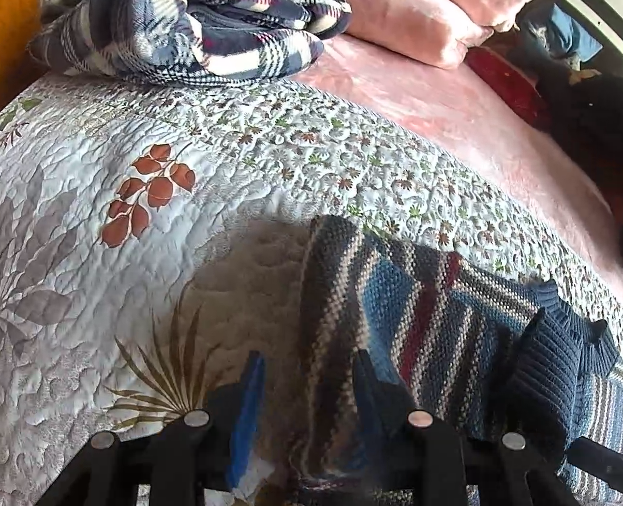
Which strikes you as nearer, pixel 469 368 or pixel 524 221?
pixel 469 368

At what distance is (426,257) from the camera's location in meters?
0.236

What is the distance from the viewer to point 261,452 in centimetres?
15.9

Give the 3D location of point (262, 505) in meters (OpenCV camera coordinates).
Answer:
(-0.029, 0.146, 0.140)

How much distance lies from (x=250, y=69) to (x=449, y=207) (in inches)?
9.61

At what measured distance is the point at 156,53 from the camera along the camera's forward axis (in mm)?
187

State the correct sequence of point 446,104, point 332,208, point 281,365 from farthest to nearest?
1. point 446,104
2. point 332,208
3. point 281,365

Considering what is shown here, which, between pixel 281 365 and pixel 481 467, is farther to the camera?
pixel 281 365

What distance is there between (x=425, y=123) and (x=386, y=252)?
233 millimetres

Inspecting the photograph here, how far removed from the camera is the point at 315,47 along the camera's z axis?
1.071 feet

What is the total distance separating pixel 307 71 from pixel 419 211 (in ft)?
0.788

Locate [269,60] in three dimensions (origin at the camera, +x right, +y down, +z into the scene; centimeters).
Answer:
(-4.3, -20.6, 29.3)

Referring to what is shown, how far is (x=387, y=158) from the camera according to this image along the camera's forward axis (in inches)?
11.72

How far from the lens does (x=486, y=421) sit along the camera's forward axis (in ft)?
0.584

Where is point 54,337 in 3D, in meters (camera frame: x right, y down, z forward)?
(-0.174, 0.052, 0.156)

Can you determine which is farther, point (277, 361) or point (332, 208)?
point (332, 208)

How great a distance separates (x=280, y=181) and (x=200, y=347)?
0.477 ft

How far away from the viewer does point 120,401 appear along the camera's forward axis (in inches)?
5.92

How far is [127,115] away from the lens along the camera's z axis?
0.261 m

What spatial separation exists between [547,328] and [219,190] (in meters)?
0.289

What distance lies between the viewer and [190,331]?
18.5cm

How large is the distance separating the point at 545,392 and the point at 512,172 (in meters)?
0.320

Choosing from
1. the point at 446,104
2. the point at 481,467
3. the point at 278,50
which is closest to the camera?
the point at 481,467
